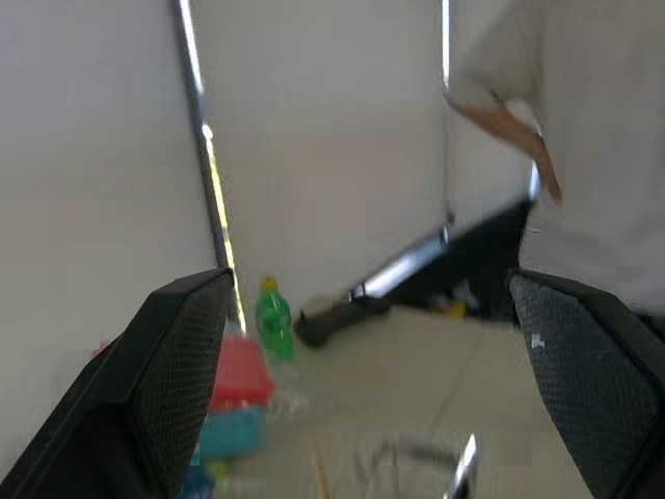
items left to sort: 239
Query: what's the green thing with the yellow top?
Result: a plastic bottle
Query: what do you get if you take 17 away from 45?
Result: 45 minus 17 is 28.
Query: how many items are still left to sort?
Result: there are 239 items left to sort.
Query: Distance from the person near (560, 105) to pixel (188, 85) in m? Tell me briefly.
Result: The 3D distance between pixel (188, 85) and the person near (560, 105) comes to 0.782 meters.
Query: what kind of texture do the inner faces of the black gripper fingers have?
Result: they have a fine, mesh-like texture.
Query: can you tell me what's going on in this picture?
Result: it's a blurry view between two black gripper fingers of a light-coloured surface with a green bottle, some red and blue items, and a person in a pale top standing at the right.
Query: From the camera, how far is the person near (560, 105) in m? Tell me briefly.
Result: The depth of the person near (560, 105) is 0.872 meters.
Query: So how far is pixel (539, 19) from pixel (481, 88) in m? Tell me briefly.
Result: From pixel (539, 19) to pixel (481, 88) it is 0.178 meters.
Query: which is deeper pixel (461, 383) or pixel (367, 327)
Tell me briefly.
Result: Between pixel (461, 383) and pixel (367, 327), the one lying at greater depth is pixel (367, 327).
